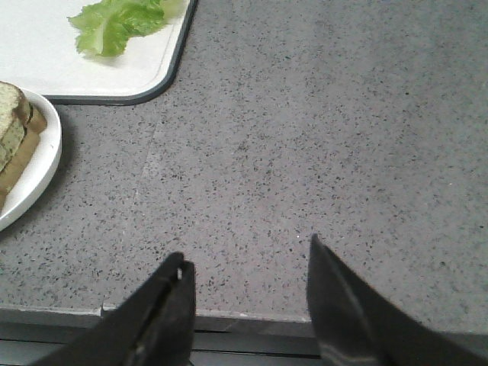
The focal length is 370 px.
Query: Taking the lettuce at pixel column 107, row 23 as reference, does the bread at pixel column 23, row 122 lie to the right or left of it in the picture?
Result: Left
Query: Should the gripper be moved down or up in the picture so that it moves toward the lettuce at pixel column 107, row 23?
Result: Up
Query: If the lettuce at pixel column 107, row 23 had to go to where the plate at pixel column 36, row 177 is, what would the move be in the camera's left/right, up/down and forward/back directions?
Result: Left: 25mm, down: 168mm, back: 99mm
